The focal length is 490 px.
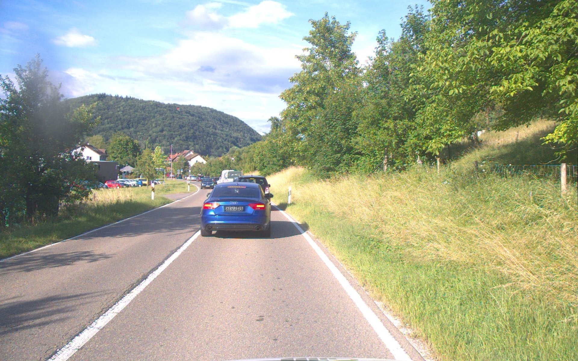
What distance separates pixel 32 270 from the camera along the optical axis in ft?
25.9

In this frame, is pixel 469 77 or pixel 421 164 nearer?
pixel 469 77

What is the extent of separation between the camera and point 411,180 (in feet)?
60.8

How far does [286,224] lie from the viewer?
53.2ft

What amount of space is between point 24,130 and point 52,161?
1256 millimetres

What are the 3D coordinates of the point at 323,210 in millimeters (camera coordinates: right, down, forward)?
(1192, 1247, 19553)

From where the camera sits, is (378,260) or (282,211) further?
(282,211)

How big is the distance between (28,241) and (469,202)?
1033 cm

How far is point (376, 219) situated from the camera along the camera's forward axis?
1369 cm

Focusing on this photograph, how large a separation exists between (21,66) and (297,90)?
29.1 m

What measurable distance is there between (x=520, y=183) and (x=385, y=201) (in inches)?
205

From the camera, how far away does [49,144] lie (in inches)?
650

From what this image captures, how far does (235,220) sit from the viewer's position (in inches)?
462

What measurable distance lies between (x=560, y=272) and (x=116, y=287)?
224 inches

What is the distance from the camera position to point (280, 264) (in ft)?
28.7

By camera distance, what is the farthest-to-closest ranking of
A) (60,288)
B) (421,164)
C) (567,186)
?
(421,164)
(567,186)
(60,288)

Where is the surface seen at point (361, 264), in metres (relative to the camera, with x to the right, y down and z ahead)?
(1.14, 1.40, 8.17)

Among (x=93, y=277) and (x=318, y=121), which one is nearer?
(x=93, y=277)

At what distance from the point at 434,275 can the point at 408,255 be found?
1618mm

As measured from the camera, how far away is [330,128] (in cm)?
3731

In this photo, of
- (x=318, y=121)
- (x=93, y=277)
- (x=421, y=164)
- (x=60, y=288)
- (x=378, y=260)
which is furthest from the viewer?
(x=318, y=121)

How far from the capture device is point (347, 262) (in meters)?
8.93

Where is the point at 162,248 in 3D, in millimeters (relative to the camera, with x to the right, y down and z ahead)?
(-2859, 1467, 10580)
